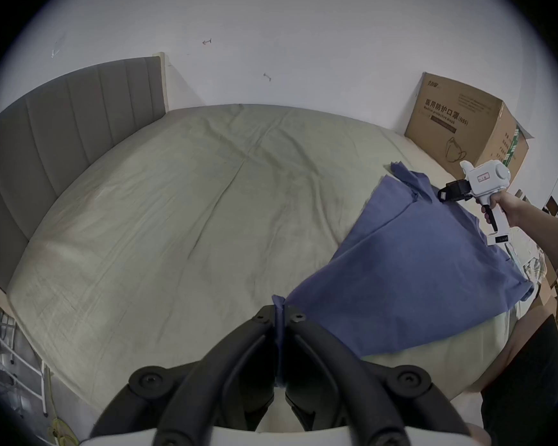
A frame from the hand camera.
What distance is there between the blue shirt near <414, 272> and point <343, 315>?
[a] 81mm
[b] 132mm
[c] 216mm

b

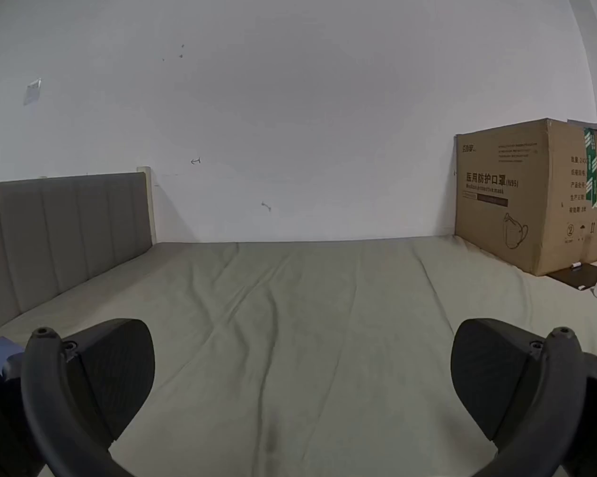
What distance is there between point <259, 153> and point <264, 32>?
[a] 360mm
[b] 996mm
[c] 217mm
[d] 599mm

d

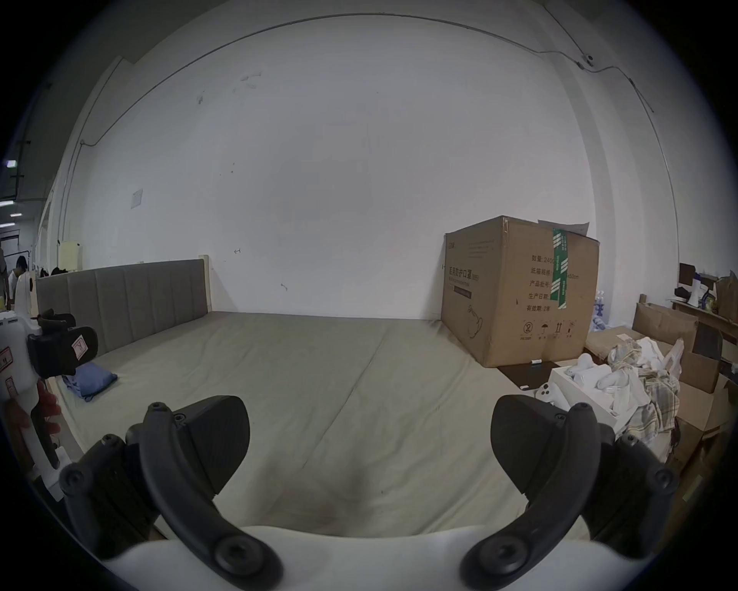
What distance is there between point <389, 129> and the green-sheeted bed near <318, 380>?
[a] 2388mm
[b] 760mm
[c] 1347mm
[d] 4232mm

c

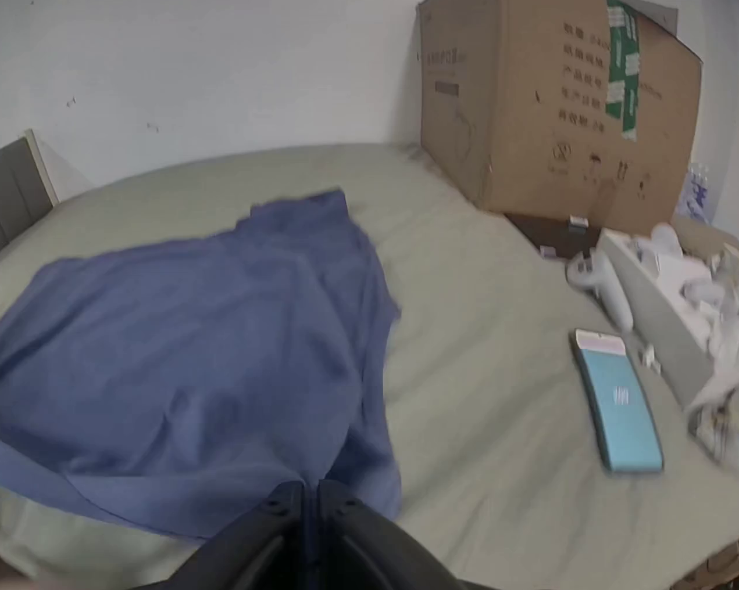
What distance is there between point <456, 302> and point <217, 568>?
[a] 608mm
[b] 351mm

b

